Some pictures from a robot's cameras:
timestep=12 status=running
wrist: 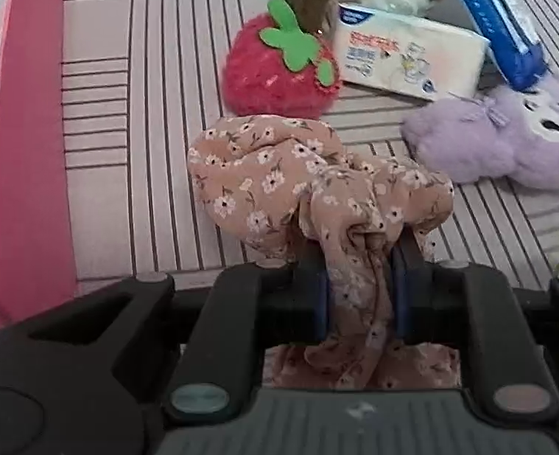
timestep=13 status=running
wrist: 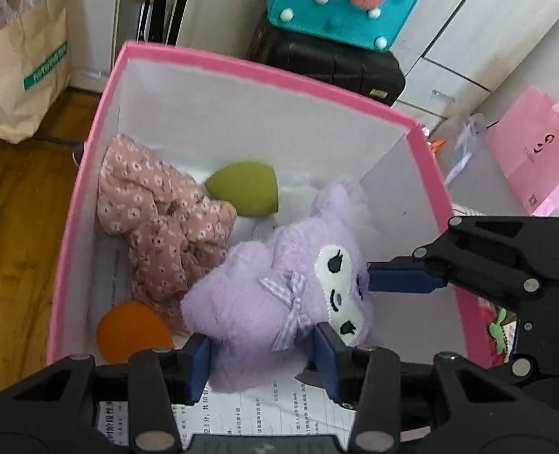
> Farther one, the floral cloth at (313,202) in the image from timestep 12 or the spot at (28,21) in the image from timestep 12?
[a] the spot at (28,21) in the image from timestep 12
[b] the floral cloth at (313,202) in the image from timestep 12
[a]
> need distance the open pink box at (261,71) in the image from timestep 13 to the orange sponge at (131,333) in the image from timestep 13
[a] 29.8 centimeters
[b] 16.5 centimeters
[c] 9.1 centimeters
[b]
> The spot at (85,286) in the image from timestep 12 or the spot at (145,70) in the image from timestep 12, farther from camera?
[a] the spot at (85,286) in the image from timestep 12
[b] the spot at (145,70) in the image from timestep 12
[b]
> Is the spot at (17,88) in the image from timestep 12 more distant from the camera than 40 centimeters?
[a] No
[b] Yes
[a]
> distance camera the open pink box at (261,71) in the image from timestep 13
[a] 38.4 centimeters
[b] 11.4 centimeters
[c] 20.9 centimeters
[c]
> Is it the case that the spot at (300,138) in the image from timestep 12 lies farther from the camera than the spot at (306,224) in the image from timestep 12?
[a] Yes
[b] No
[a]
